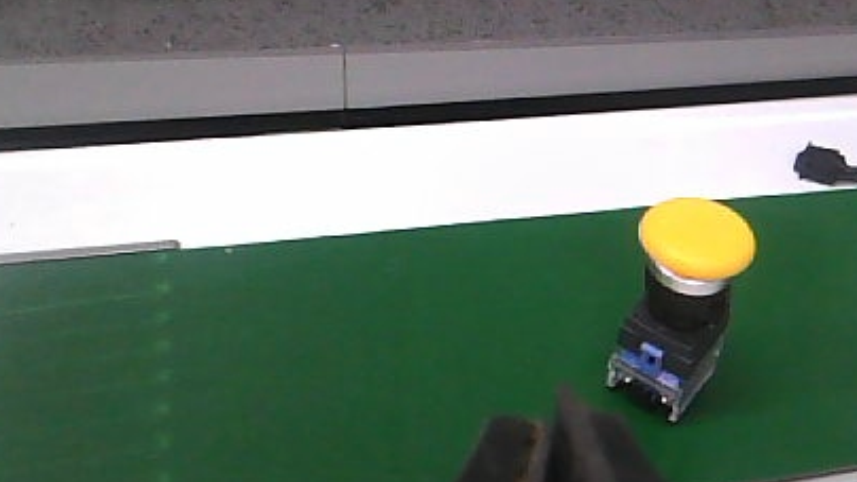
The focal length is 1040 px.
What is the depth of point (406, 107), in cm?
61.5
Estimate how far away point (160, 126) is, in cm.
58.2
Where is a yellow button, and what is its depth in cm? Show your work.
Pixel: (701, 238)
Opposite edges: (641, 238), (754, 238)
Size in the image = 754 - 641 = 113 px
Real size ≈ 3.6 cm
Depth = focal length * real size / size in the image = 1040 * 3.6 / 113 = 33.1 cm
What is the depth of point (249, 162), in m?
0.570
